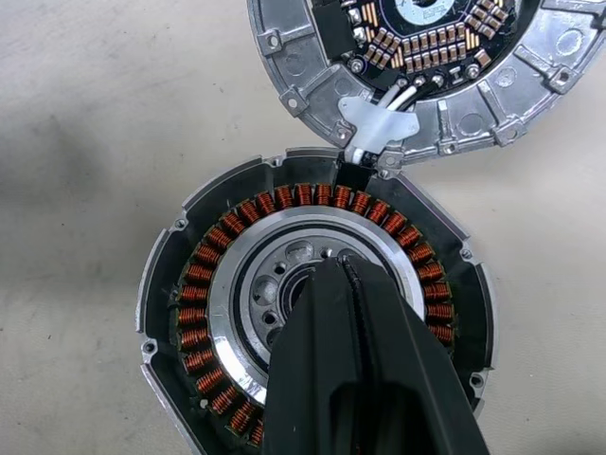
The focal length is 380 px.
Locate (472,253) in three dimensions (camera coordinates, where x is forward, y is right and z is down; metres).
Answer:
(0.108, 0.050, 0.007)

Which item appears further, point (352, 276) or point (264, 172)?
point (264, 172)

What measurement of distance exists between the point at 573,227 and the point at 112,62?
0.677ft

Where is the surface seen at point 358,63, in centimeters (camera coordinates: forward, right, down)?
(10.6, 1.7, -4.7)

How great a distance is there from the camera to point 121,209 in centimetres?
13.9

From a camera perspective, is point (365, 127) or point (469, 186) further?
point (469, 186)

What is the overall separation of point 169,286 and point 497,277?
0.112 meters

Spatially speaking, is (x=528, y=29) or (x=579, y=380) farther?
(x=579, y=380)

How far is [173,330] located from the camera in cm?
10.2

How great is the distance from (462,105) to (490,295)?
5.3 cm

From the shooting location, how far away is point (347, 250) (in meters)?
0.110

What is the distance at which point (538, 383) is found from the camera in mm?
121

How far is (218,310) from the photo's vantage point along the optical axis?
102 millimetres

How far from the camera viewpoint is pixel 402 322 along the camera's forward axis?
0.218 feet

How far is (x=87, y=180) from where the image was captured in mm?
144

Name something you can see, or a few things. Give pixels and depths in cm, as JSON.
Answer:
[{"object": "motor housing", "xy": [312, 200], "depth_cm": 12.1}, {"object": "spoked rotor", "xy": [276, 284], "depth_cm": 10.5}]

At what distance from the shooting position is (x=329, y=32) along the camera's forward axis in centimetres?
10.2
